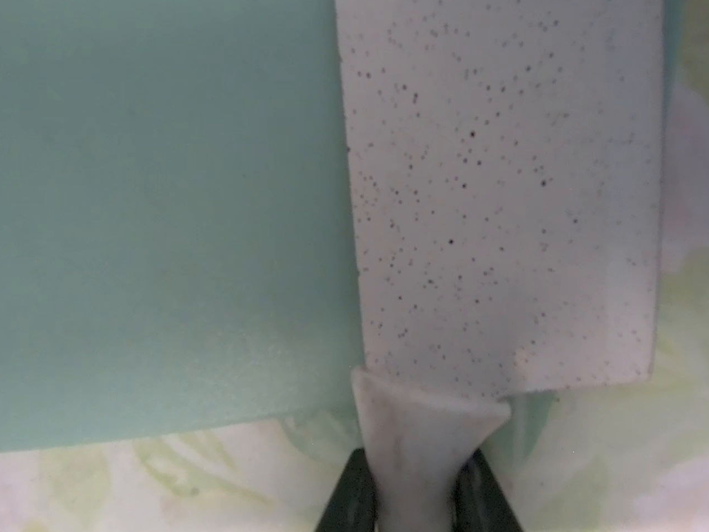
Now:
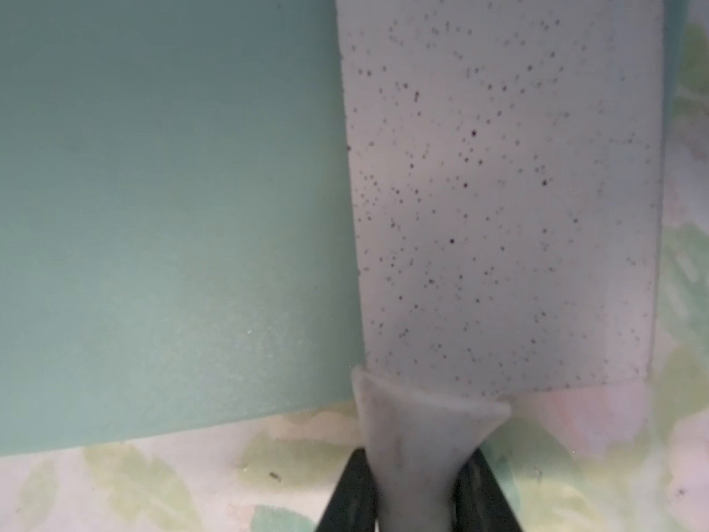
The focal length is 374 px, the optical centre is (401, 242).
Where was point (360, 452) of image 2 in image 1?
on the gripper
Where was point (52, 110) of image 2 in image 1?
out of view
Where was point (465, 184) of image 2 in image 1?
moved
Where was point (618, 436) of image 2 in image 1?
[703, 238]
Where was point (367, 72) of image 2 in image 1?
moved
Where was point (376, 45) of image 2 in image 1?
moved
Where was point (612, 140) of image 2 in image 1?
moved
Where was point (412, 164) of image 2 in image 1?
moved
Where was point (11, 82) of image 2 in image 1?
out of view
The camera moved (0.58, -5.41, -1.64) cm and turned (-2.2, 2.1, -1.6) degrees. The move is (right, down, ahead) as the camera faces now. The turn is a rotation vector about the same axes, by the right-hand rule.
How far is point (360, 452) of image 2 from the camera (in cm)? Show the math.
Match in image 1: it moves with the camera, so can't triangulate
Depth: about 9.1 cm
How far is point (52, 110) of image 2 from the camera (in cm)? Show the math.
Match in image 1: out of view, so can't triangulate
Depth: about 8.4 cm
